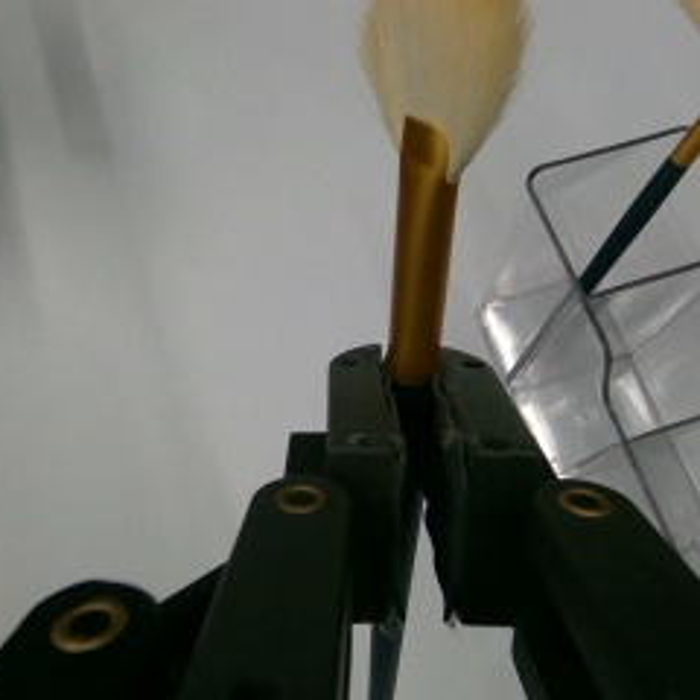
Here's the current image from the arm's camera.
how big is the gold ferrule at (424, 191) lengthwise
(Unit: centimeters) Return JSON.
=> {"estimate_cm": 4.0}
